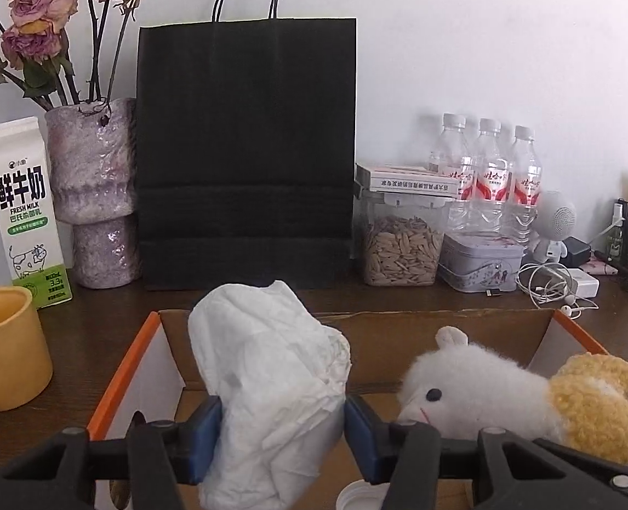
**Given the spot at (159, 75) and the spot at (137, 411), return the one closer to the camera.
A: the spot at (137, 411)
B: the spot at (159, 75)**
A: the spot at (137, 411)

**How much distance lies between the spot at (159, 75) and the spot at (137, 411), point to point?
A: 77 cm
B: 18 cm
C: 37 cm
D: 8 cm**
C: 37 cm

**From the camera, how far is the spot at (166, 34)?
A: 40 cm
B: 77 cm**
A: 40 cm

